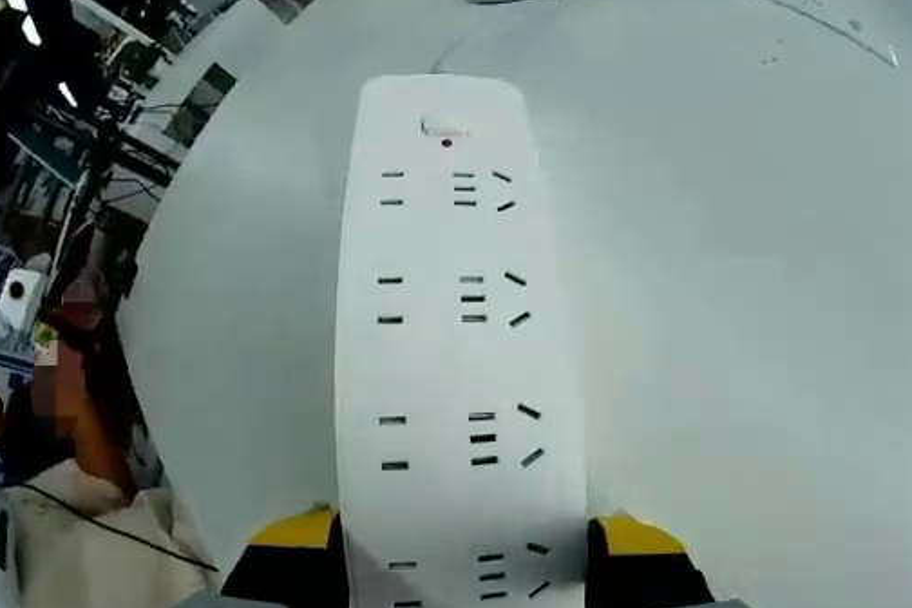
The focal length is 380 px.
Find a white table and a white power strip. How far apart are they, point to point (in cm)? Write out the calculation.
White table: pixel (795, 304), depth ≈ 10.6 cm
White power strip: pixel (458, 379), depth ≈ 9.7 cm
Gap across the image ≈ 13.0 cm
Depth gap = 10.6 − 9.7 = 0.9 cm
Distance = √(gap across the image² + depth gap²) = √(13.0² + 0.9²) = 13.0 cm
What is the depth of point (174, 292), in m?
0.287
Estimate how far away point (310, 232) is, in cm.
21.2
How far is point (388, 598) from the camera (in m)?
0.081
